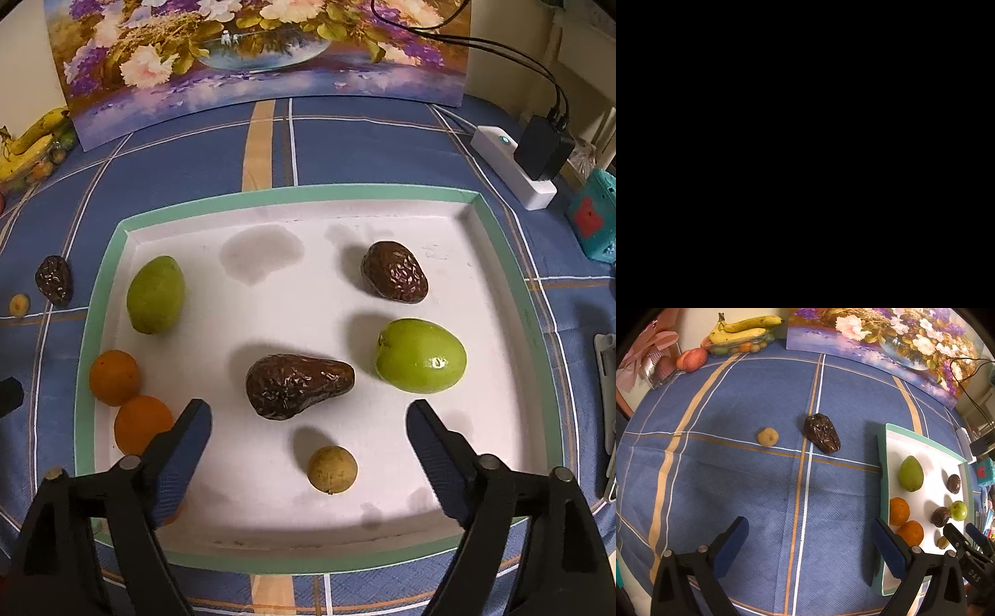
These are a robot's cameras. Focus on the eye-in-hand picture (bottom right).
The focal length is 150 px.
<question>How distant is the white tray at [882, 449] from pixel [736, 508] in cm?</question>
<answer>Roughly 20 cm.</answer>
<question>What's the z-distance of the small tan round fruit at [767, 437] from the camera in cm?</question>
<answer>That's 17 cm.</answer>
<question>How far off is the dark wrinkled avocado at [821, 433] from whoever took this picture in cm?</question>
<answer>The camera is 17 cm from the dark wrinkled avocado at [821, 433].</answer>
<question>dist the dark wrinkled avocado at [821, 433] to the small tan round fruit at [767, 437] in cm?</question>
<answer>Close to 7 cm.</answer>
